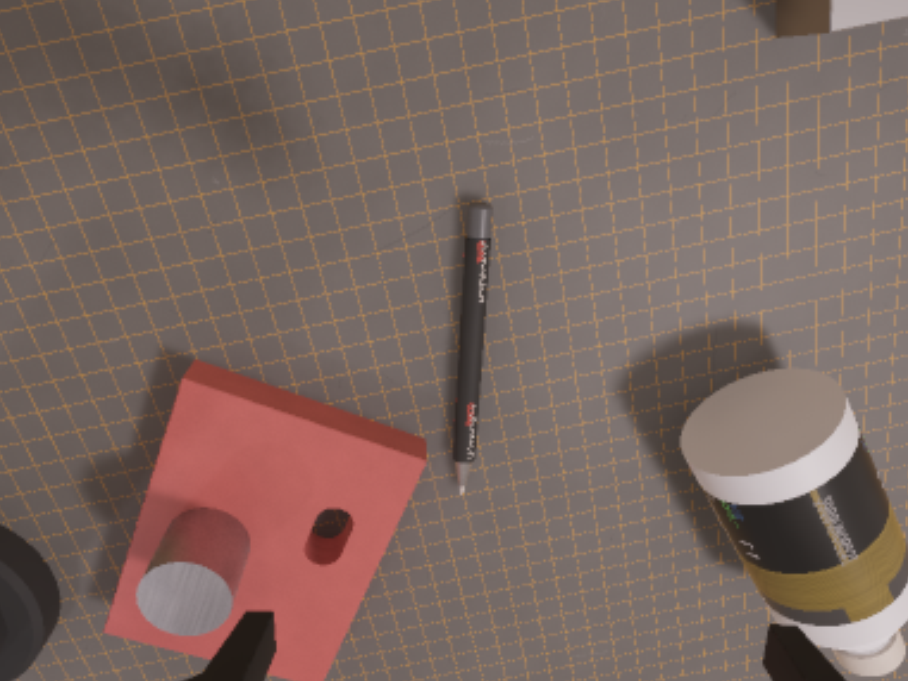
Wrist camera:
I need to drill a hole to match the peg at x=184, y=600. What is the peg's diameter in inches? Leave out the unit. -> 1.4
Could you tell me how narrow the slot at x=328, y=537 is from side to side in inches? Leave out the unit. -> 0.6
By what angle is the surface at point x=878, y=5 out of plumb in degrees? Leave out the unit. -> 90
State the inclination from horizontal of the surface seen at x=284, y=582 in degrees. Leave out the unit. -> 0
